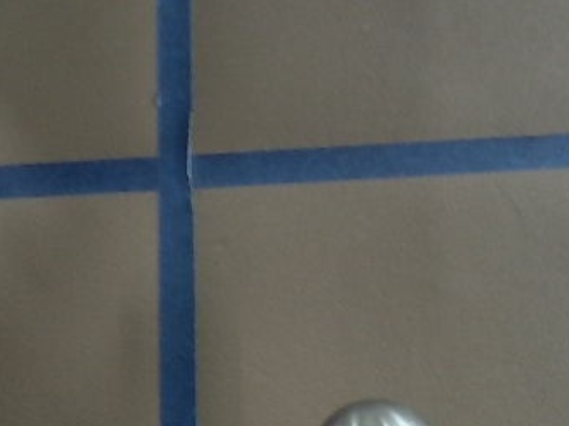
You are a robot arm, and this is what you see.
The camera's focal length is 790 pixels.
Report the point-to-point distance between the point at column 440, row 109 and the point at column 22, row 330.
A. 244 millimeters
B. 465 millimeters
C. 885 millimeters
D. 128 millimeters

D

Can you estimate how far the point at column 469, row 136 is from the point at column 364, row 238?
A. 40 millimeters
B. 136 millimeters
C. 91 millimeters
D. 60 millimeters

A

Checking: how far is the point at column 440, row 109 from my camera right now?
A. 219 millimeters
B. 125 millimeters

A

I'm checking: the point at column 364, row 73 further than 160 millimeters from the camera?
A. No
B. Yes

B

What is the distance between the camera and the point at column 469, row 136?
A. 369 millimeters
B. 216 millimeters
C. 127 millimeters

B

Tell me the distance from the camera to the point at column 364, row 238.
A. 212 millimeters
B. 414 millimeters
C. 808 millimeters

A

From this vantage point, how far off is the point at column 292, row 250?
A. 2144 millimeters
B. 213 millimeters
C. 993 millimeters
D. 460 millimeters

B

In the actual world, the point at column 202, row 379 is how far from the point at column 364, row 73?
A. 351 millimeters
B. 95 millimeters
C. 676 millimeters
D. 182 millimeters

B

